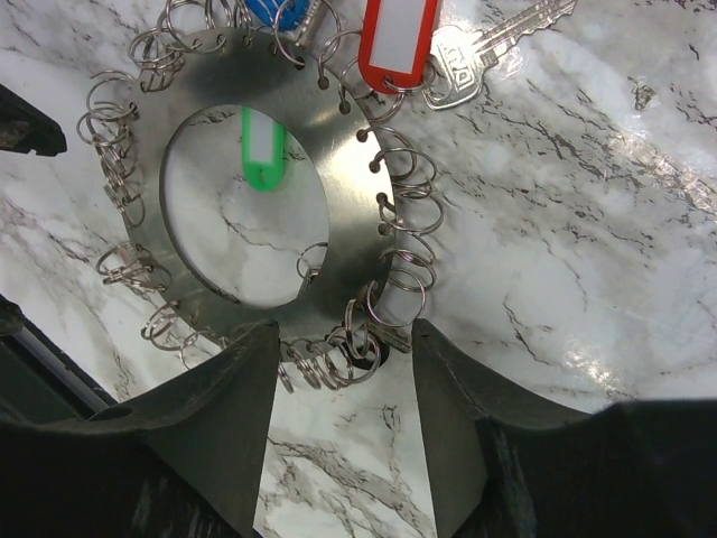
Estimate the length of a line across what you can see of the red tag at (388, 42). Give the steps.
True size: about 2.3 cm
Edges: (361, 38), (430, 50)
Apparent size = sqrt((430 - 361)^2 + (50 - 38)^2) = 70 px
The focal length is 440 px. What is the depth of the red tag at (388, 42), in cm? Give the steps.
Depth = focal length * true size / apparent size = 440 * 2.3 / 70 = 14.5 cm
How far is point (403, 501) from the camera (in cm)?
20.6
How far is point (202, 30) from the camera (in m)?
0.17
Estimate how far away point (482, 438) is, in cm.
6.4
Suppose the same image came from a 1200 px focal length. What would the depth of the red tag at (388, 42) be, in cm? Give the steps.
Depth = focal length * true size / apparent size = 1200 * 2.3 / 70 = 39.4 cm
